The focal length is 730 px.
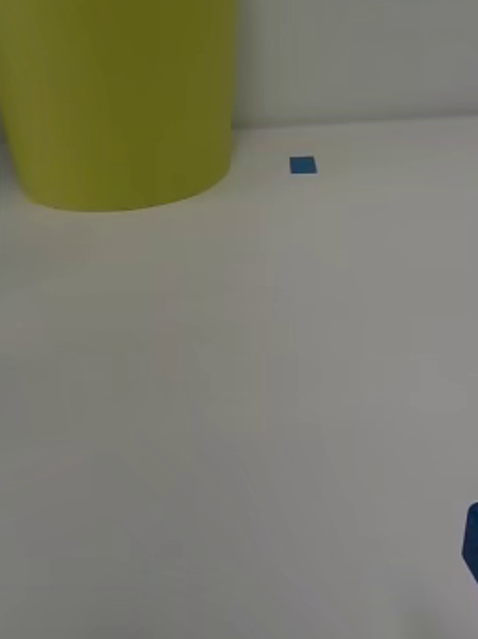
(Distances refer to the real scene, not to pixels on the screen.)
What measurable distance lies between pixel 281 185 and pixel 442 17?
0.22 metres

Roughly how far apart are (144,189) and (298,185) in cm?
10.9

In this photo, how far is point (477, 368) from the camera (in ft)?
1.04

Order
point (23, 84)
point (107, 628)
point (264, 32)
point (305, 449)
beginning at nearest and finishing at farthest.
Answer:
point (107, 628)
point (305, 449)
point (23, 84)
point (264, 32)

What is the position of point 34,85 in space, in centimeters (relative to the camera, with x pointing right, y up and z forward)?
(-12.8, 14.6, 44.5)

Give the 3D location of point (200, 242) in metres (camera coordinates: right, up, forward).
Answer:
(-0.024, 0.046, 0.436)

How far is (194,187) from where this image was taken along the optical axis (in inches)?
19.68

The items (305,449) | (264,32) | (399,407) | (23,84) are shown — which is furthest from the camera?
(264,32)

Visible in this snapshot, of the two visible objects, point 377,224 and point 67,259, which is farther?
point 377,224

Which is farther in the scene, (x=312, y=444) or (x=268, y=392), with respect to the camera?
(x=268, y=392)

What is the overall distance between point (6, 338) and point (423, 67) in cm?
44.2

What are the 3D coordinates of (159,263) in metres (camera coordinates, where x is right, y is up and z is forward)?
(-0.046, 0.032, 0.413)

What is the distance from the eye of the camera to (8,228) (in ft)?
1.53

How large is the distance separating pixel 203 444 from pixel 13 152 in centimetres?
31.2

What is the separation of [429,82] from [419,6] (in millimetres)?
63

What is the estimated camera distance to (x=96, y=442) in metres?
0.28

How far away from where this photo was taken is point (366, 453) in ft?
0.89

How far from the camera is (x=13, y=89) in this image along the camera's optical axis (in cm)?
45.5

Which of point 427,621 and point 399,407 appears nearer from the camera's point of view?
point 427,621

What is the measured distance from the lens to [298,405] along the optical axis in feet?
0.98

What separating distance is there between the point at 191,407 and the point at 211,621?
0.337ft

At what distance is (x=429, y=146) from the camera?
0.57 m

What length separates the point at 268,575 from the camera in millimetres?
225
